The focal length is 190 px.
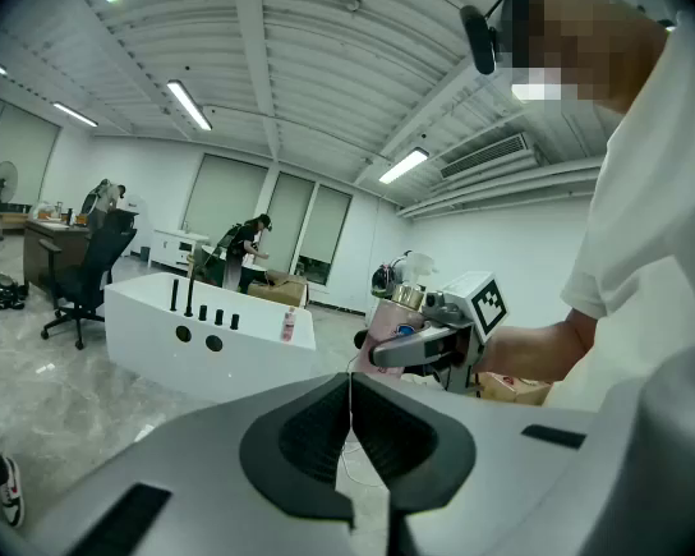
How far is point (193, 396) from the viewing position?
100.0 centimetres

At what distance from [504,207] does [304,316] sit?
2843 mm

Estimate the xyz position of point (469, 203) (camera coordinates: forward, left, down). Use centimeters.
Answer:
(261.8, -189.5, -116.8)

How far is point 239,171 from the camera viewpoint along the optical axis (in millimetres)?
3411

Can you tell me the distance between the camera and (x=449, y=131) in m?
1.708

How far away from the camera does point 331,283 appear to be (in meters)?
4.116

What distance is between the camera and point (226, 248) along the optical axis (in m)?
2.326

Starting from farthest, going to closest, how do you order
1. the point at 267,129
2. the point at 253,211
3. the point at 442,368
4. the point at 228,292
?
the point at 253,211, the point at 267,129, the point at 228,292, the point at 442,368

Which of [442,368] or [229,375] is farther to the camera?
[229,375]

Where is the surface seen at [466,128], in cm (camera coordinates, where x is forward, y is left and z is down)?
(155.7, -125.5, -159.6)

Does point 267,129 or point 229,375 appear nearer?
point 229,375

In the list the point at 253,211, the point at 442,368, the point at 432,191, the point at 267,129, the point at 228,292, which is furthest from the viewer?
the point at 253,211

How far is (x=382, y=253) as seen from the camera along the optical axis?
13.892 ft

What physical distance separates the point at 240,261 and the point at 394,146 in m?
2.517

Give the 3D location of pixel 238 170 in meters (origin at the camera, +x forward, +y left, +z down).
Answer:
(3.402, 2.246, -2.224)

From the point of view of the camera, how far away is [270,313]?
145.7 centimetres

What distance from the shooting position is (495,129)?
1.392 metres

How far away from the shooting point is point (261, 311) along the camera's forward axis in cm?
144.9

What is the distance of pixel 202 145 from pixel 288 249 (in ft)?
9.843

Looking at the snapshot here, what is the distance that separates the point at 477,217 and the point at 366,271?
241.5cm

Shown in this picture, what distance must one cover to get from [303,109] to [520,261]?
3.275 m

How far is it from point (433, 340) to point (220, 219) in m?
4.422
